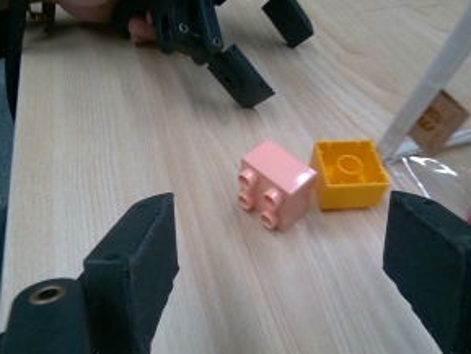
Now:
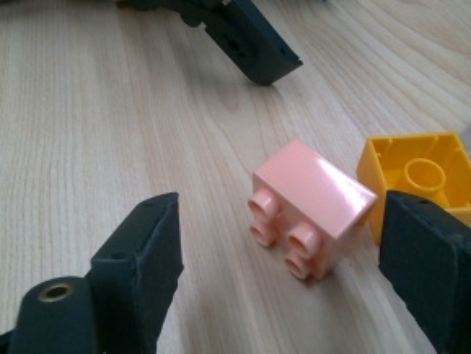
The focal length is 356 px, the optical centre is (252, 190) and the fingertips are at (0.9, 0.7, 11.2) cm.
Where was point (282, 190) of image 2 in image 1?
[260, 168]
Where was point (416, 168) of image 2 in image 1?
[345, 161]
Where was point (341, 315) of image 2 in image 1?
[296, 253]
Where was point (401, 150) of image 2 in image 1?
[336, 150]
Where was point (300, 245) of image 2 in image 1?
[270, 200]
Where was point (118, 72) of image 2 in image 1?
[139, 94]
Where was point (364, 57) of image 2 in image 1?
[319, 91]
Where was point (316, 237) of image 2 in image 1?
[280, 195]
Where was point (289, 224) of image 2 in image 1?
[263, 189]
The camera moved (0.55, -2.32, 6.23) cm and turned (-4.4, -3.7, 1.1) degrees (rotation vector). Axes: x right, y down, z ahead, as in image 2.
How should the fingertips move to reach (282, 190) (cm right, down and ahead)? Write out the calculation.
Match in image 1: (260, 168)
Lens distortion: small
Corrected for the turn = (260, 168) rotated by (4.4, 3.7, -1.1) degrees = (283, 140)
Shift in y = 140 - 190 = -50 px
Pixels from centre = 140 - 190 = -50 px
Depth = (focal length × move down - pixels from centre × move ahead) / shift = (356 × (-2.32) - (-50) × 6.23) / (-50) = (-825.92 - (-311.5)) / (-50) = -514.42 / (-50) = 10.3 cm
Right of the camera = (x - centre x) × depth / focal length = (282 - 252) × 10.3 / 356 = 0.9 cm
Down from the camera = (y - centre y) × depth / focal length = (190 - 190) × 10.3 / 356 = 0.0 cm
From the fingertips = (right, down, depth) - fingertips = (0.9, 0.0, 10.3) - (0.9, 0.7, 11.2) = (0.0, -0.7, -0.9) cm
Would the fingertips close on that exact spot? yes
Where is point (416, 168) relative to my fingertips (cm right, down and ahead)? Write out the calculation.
Match in image 1: (345, 161)
Lens distortion: small
Corrected for the turn = (345, 161) rotated by (4.4, 3.7, -1.1) degrees = (370, 130)
Shift in x = 370 - 416 = -46 px
Pixels from centre = 370 - 252 = 118 px
Depth = (focal length × move right - pixels from centre × move ahead) / shift = (356 × 0.55 - 118 × 6.23) / (-46) = (195.8 - 735.14) / (-46) = -539.34 / (-46) = 11.7 cm
Right of the camera = (x - centre x) × depth / focal length = (416 - 252) × 11.7 / 356 = 5.4 cm
Down from the camera = (y - centre y) × depth / focal length = (168 - 190) × 11.7 / 356 = -0.7 cm
From the fingertips = (right, down, depth) - fingertips = (5.4, -0.7, 11.7) - (0.9, 0.7, 11.2) = (4.5, -1.4, 0.5) cm
Would the fingertips close on that exact spot? maybe
